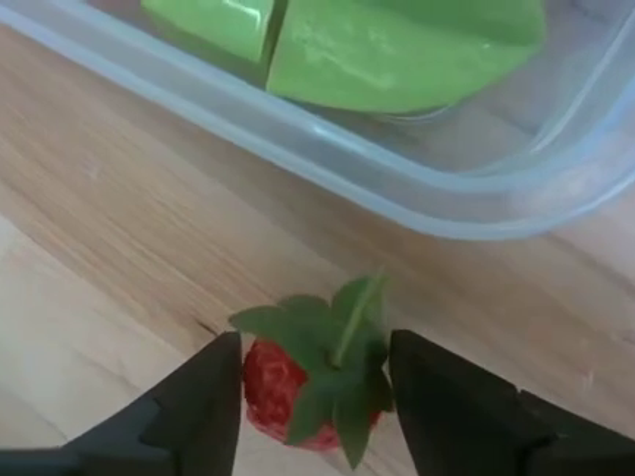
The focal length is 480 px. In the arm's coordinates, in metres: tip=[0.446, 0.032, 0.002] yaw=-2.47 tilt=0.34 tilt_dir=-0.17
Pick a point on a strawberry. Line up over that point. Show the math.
Strawberry: pixel (317, 387)
Going straight down, the gripper lands at: (318, 347)
Gap right in the image ~ 0.001 m
Gap up in the image ~ -0.003 m
Image right, in the arm's axes = (cos(yaw), sin(yaw)) = (cos(-2.47), sin(-2.47)) = (-0.783, -0.622)
Image up, in the arm's axes = (-sin(yaw), cos(yaw)) = (0.622, -0.783)
Move = gap right * image right + gap up * image up = 0.001 * (-0.783, -0.622) + (-0.003) * (0.622, -0.783) = (-0.003, 0.002) m
Goal = tip + move = (0.446, 0.032) + (-0.003, 0.002) = (0.443, 0.034) m
Length of the move = sqrt((-0.003)**2 + 0.002**2) = 0.004 m
Lined up before the move (within 0.02 m)? 0.004 < 0.02, so yes
